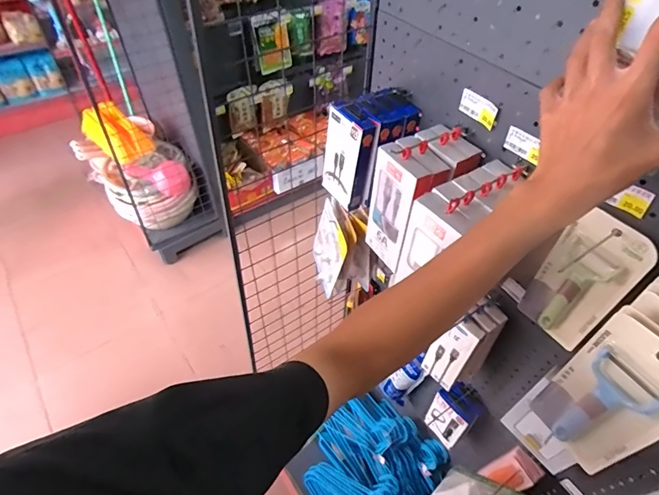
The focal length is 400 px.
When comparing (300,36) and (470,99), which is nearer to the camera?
(470,99)

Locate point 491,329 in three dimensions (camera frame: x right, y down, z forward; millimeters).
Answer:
(249, 126, 613)

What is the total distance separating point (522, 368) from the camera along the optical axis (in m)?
0.680

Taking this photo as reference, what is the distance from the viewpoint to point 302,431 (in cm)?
31.9

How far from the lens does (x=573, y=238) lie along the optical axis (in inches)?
18.40

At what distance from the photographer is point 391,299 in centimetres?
36.2

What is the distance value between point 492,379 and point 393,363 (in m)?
0.491

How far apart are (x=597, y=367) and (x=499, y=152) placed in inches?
11.10

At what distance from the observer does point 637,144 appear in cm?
29.5

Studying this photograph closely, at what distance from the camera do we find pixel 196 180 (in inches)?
73.96

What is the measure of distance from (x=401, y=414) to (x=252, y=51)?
169.2 centimetres

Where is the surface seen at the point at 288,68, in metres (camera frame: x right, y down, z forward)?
(-0.210, -0.916, 2.043)

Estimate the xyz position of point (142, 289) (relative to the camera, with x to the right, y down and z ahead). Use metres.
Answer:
(-0.965, 0.215, 2.059)

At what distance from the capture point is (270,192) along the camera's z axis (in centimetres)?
216.9

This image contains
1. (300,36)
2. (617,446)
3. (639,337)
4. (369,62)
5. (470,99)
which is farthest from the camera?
(300,36)

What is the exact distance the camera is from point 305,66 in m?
2.138

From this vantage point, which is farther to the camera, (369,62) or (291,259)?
(291,259)

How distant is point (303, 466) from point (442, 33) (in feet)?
4.096

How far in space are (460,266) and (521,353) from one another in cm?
41.4

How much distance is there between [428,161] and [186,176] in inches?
60.91

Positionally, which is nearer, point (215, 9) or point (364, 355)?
point (364, 355)

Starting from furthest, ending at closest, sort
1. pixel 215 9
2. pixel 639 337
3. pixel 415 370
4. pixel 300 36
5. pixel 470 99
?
pixel 300 36, pixel 215 9, pixel 415 370, pixel 470 99, pixel 639 337

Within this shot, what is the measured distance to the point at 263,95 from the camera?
2.074m
